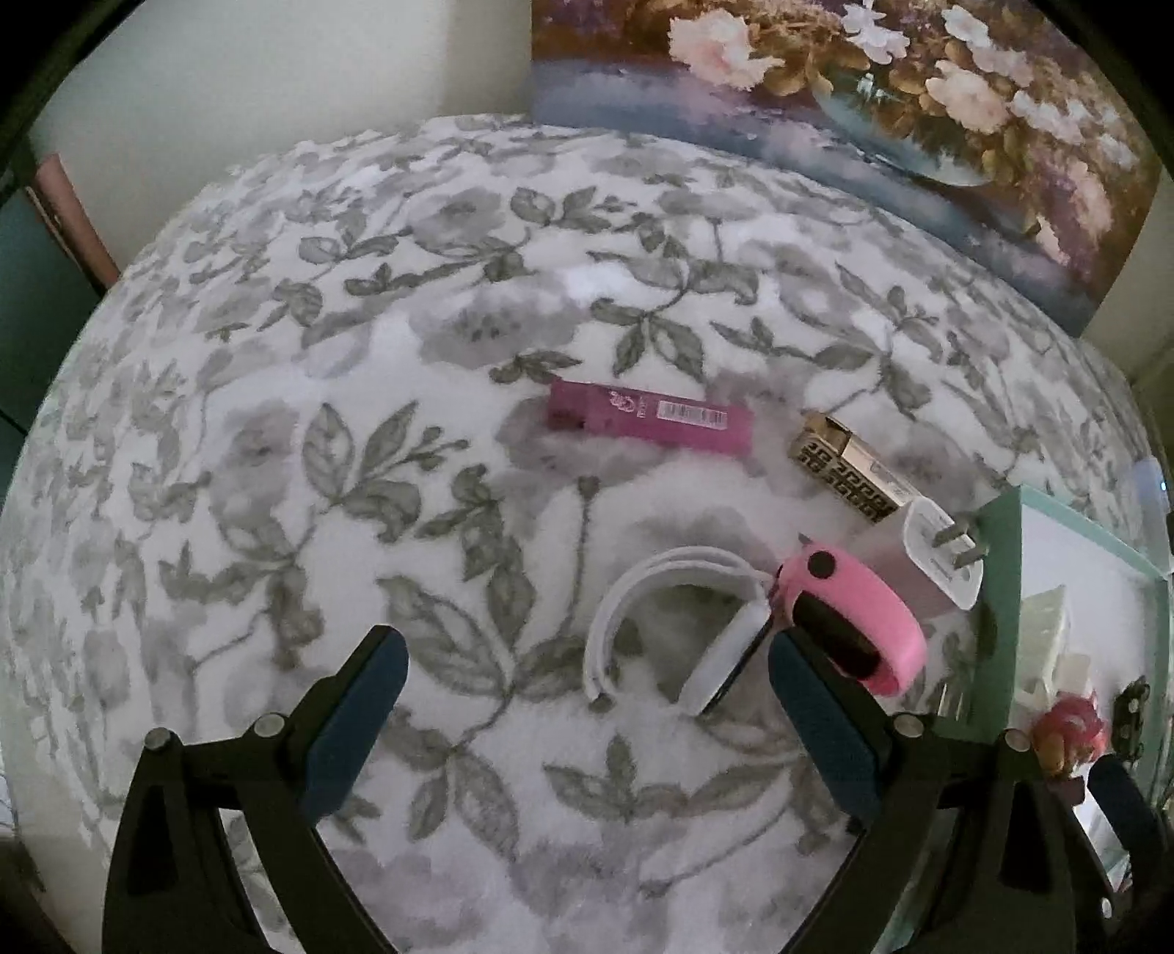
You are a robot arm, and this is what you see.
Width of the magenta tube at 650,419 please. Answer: 0.8 inches
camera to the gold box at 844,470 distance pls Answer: 6.1 inches
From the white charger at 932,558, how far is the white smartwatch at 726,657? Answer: 3.1 inches
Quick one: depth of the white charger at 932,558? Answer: 4.5 inches
